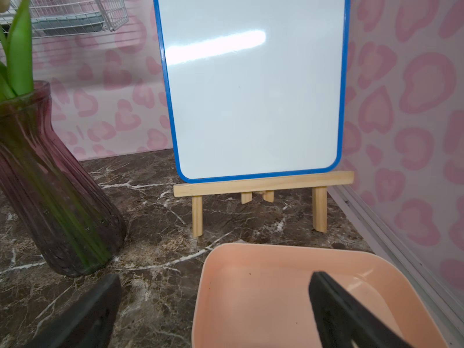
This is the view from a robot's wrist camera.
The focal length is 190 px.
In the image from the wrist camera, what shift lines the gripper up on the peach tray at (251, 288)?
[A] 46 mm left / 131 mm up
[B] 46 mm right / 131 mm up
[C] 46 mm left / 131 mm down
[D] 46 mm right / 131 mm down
D
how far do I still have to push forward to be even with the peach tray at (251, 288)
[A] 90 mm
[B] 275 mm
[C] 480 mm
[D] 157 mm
A
